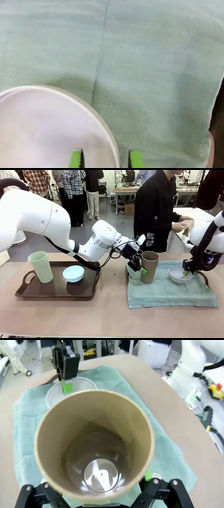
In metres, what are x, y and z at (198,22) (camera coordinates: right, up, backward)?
(0.061, 0.044, -0.152)

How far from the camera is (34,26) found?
181mm

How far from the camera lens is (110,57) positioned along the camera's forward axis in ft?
0.580

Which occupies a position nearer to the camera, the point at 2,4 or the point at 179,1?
the point at 179,1

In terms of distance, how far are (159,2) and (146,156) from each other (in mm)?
119

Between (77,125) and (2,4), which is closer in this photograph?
(77,125)

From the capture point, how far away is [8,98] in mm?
148

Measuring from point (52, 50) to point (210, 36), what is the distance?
122mm

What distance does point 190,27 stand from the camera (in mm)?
155

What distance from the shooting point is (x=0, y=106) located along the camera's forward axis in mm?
150

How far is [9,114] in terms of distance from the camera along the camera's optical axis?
154 mm

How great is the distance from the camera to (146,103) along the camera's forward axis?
0.175 meters

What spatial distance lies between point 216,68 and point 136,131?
0.258 feet

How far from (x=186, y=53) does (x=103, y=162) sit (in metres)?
0.097

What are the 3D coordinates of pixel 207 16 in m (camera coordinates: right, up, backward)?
(0.067, 0.048, -0.149)

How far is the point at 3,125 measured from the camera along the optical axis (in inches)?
6.11

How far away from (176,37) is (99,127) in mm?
84

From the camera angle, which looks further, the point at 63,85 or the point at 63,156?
the point at 63,85

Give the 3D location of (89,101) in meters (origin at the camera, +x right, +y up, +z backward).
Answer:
(-0.018, -0.014, -0.184)

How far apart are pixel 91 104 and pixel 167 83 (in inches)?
2.44

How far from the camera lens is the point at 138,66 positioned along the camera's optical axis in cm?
17.3
